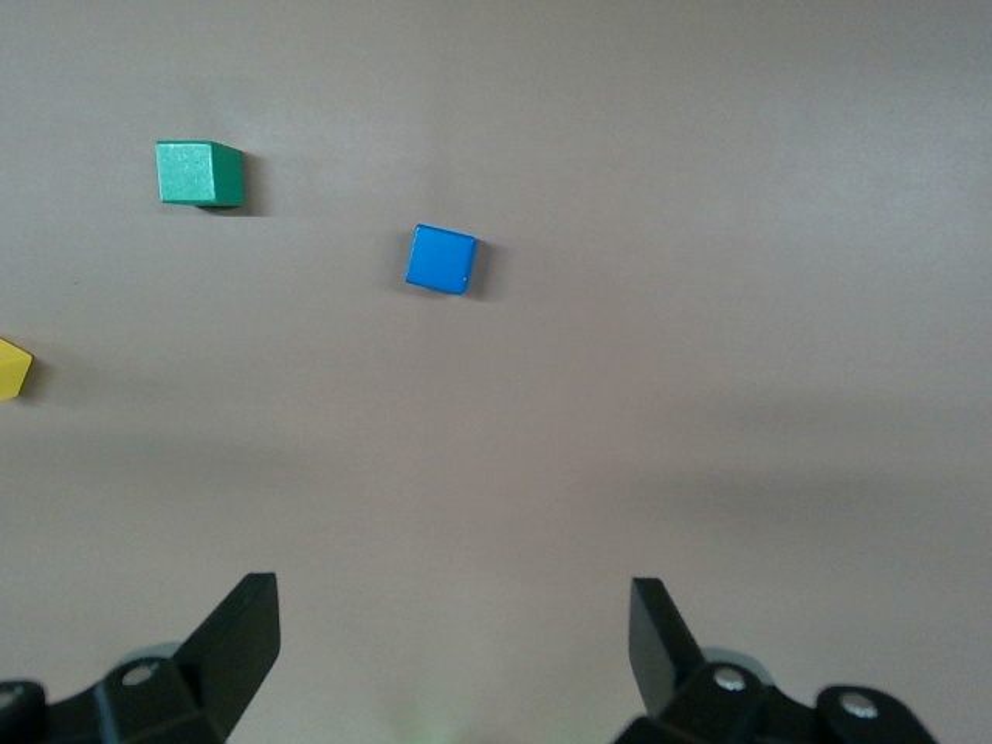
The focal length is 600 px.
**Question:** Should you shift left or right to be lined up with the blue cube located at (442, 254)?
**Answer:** Left for the blue cube located at (442, 254).

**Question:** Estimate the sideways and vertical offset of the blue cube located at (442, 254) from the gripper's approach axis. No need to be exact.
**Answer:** The gripper should go 0.03 meters to the left and 0.12 meters up.

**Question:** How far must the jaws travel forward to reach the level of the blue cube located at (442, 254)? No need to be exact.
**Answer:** 0.35 meters or so.

